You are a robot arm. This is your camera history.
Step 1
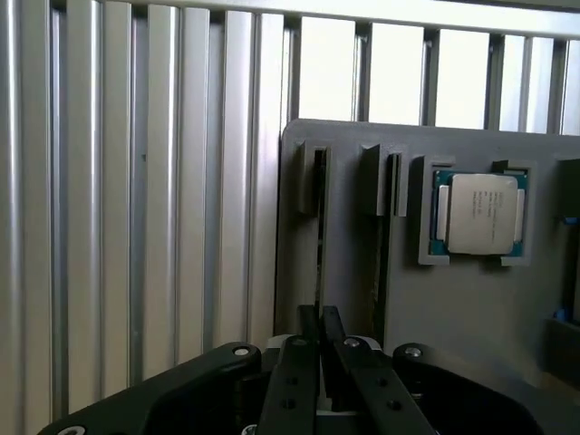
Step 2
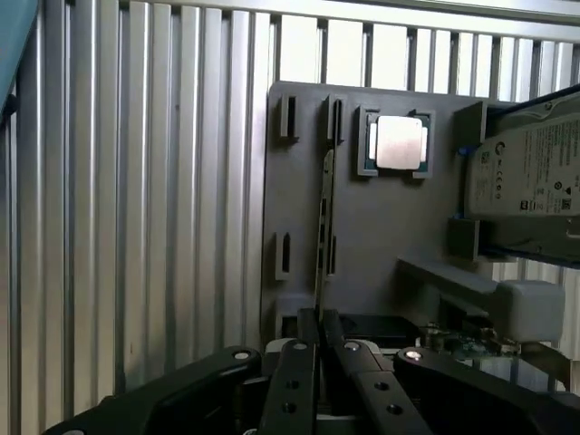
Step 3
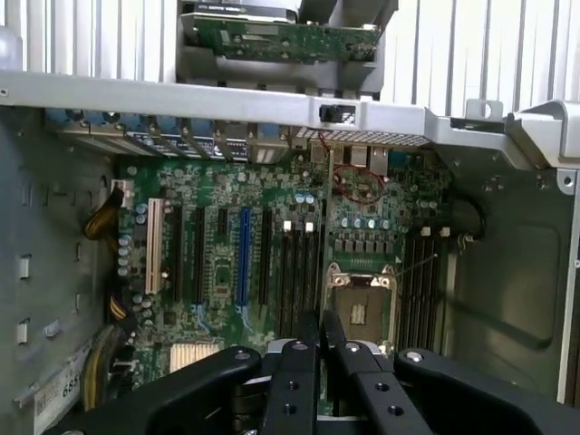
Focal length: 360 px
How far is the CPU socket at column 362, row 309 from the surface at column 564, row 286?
That's roughly 17.6 cm.
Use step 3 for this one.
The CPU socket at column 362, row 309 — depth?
The depth is 36.2 cm.
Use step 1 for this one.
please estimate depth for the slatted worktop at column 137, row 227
Close to 19.3 cm.
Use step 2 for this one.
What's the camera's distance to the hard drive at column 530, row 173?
The camera is 23.7 cm from the hard drive at column 530, row 173.
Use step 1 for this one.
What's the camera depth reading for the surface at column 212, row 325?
Close to 19.8 cm.
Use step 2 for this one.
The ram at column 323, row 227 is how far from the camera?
Estimated at 29.3 cm.
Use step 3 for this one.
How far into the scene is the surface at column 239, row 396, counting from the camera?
I'd estimate 9.8 cm.
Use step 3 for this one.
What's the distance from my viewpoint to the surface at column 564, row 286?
The camera is 22.9 cm from the surface at column 564, row 286.
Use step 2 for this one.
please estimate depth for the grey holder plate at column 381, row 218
It's about 30.5 cm away.
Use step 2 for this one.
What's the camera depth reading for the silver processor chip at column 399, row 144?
I'd estimate 28.9 cm.
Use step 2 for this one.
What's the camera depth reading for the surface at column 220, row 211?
Estimated at 29.7 cm.
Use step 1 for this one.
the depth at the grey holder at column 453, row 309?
That's 20.2 cm.
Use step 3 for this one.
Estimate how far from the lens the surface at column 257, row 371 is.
Roughly 10.1 cm.
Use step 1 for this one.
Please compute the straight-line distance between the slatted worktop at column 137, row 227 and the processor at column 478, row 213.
Best guess: 18.1 cm.
